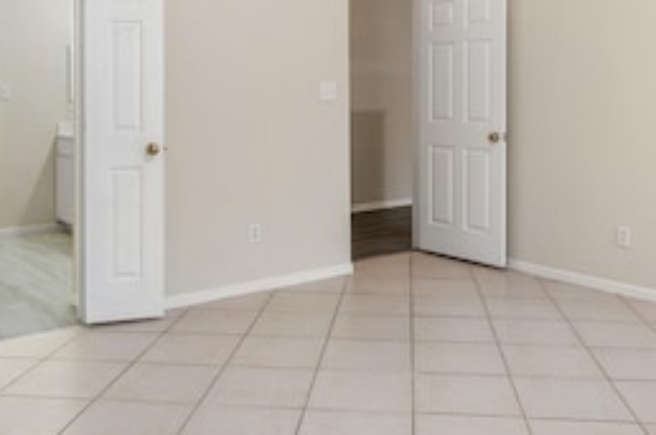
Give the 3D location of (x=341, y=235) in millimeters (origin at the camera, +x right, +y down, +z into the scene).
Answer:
(105, 84, 4822)

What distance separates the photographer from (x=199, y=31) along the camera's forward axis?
158 inches

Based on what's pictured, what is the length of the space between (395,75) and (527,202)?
322cm

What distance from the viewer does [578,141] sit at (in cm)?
449

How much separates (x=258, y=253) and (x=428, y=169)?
5.36 ft

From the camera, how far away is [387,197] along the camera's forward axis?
7823 millimetres

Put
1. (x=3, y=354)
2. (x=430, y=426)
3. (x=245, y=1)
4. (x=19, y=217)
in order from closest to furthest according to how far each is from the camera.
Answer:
(x=430, y=426)
(x=3, y=354)
(x=245, y=1)
(x=19, y=217)

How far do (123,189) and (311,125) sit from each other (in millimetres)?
1322

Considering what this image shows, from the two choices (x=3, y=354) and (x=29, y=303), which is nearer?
(x=3, y=354)

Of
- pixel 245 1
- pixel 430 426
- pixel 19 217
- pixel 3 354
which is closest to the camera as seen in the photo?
pixel 430 426

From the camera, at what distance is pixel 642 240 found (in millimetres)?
4259

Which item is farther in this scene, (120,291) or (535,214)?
(535,214)

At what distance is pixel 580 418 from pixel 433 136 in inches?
112

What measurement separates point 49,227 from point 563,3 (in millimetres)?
4849

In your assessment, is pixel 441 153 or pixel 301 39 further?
pixel 441 153

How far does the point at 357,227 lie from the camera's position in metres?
6.68

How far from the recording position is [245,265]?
4.44 meters

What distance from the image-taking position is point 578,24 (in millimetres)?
4355

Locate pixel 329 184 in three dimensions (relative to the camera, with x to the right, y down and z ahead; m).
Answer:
(0.02, -0.26, 4.71)

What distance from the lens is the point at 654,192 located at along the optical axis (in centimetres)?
416

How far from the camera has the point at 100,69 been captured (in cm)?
365

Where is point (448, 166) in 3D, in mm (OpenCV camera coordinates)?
(919, -414, 5202)

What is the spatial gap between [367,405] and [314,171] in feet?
6.62
